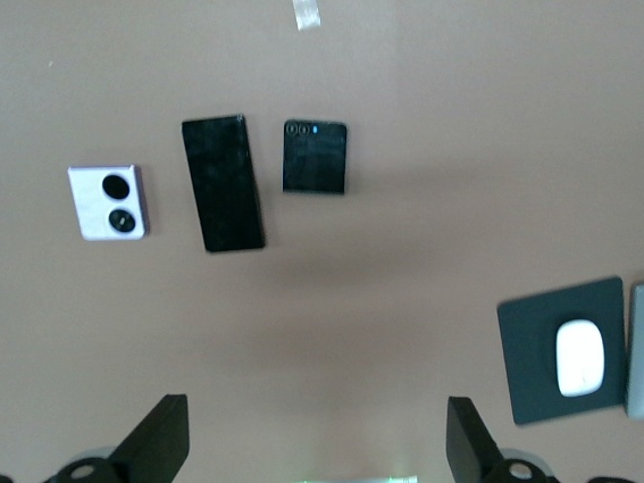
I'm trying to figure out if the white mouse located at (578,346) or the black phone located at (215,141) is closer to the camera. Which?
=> black phone
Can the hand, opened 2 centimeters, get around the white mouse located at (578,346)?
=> no
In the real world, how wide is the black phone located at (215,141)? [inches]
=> 2.8
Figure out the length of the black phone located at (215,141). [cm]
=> 15.3
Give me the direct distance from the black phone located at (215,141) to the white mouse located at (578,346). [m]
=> 0.518
